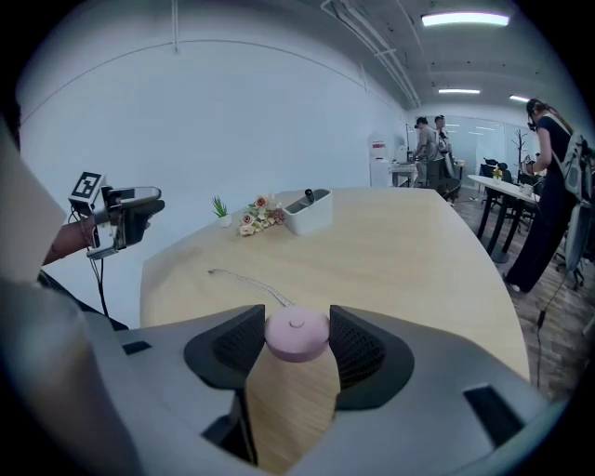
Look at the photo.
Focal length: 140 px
Who's farther from the camera here, the point at (x=402, y=258) or the point at (x=328, y=202)? Answer: point at (x=328, y=202)
How much distance lies between the point at (x=328, y=202) and the point at (x=351, y=335), point to point? Give it in cm. Leave out the unit. Answer: 31.9
How much more distant than the point at (x=245, y=277) is the point at (x=182, y=170)? Give it in cm. Leave out the unit. Answer: 41.7
From the camera, how far is the point at (x=256, y=256)? Give it in cm. Leave out the unit. Answer: 31.3
checking depth order, the point at (x=351, y=335) or the point at (x=411, y=134) nearer the camera? Answer: point at (x=351, y=335)
Measure how far the point at (x=411, y=134) and the point at (x=245, y=277) are from each other. Give it in cm. Leave out the unit. Answer: 491.9
